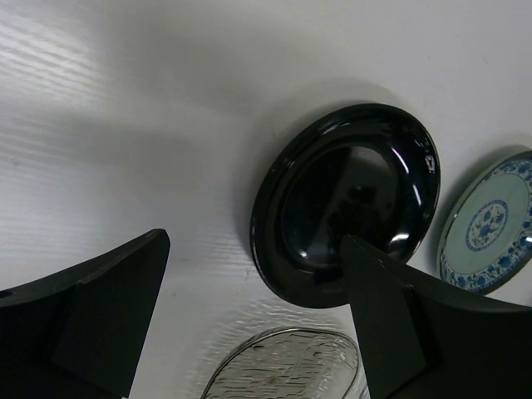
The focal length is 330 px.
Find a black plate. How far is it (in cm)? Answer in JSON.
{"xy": [357, 174], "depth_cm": 22.5}
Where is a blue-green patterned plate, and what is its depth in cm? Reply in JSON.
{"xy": [485, 248], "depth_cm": 32.4}
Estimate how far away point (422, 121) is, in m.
0.237
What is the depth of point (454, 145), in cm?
25.7
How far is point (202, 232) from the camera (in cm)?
20.4
